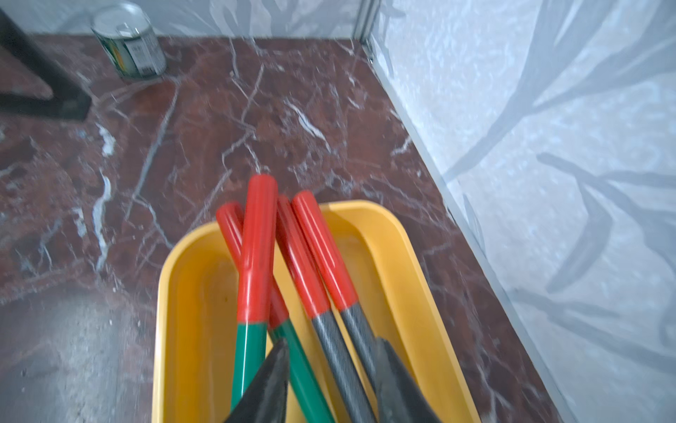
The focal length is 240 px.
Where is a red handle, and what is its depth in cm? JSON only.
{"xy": [306, 207], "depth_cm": 23.4}
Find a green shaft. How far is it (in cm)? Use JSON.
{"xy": [304, 382], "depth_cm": 20.2}
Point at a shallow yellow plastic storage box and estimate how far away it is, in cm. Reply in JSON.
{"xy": [198, 279], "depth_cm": 25.4}
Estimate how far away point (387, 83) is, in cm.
50.8
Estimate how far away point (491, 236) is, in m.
0.382
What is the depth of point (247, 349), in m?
0.171
